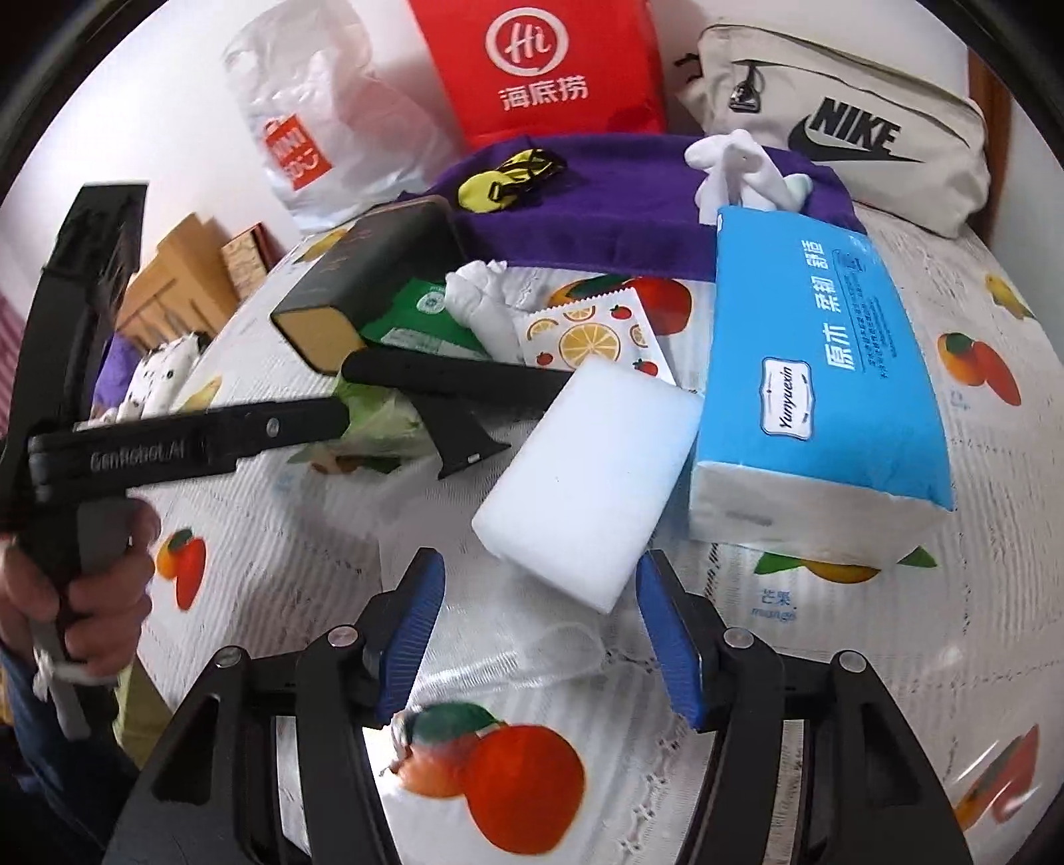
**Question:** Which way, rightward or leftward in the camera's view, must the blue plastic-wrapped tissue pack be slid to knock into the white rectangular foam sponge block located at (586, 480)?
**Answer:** leftward

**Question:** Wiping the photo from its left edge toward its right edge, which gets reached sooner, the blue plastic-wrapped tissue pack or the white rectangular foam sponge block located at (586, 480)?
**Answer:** the white rectangular foam sponge block

